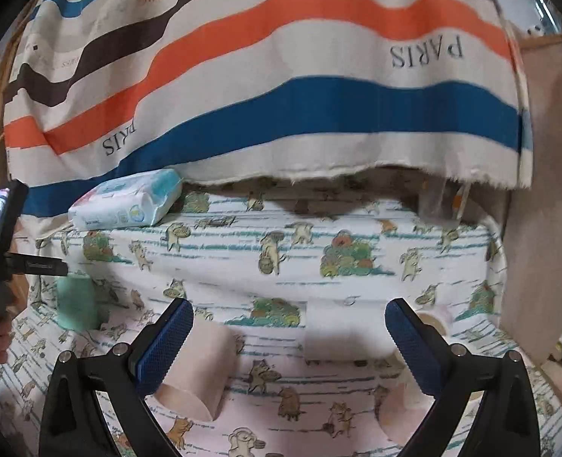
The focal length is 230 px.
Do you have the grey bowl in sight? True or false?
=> false
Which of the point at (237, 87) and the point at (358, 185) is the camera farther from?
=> point at (358, 185)
